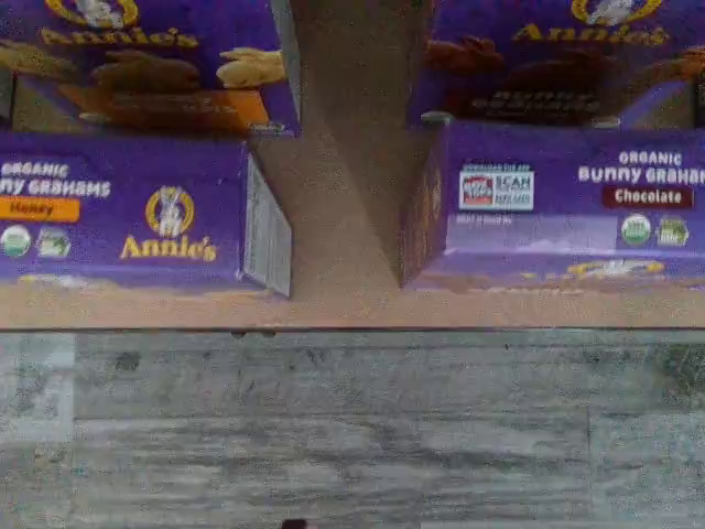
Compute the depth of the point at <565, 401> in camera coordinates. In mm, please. 488 mm
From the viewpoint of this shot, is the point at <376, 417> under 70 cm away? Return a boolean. true
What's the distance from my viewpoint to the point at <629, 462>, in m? 0.485 m
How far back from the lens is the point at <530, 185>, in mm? 223 mm
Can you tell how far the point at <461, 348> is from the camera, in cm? 49.1 cm
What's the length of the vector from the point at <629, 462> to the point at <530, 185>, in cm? 33.9 cm
